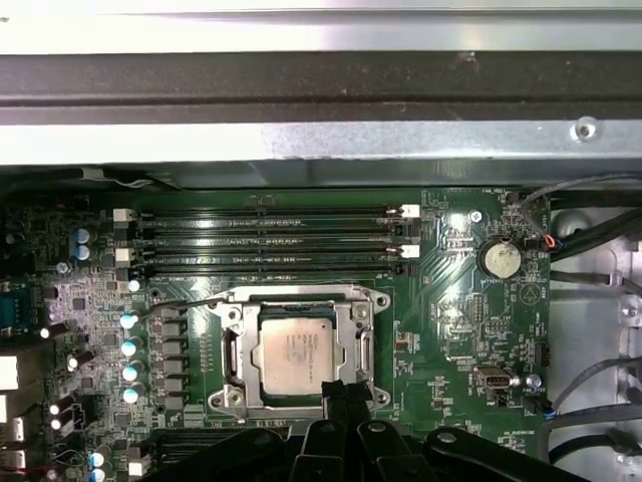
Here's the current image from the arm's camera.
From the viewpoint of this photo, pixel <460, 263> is 8.8 inches away.
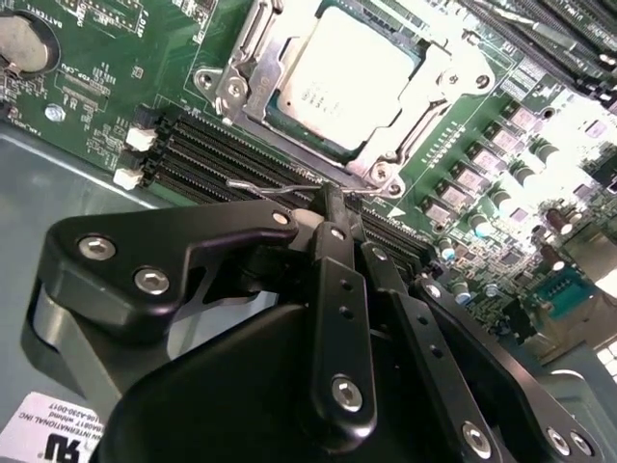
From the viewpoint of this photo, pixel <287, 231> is 4.3 inches away.
